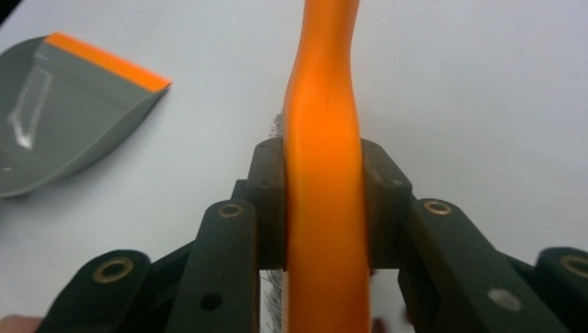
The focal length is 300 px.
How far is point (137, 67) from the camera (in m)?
0.27
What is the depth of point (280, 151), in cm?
9.4
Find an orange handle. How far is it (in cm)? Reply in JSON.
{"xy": [325, 303], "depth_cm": 7.4}
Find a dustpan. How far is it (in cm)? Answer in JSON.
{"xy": [78, 96], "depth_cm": 27.2}
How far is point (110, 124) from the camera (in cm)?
25.5
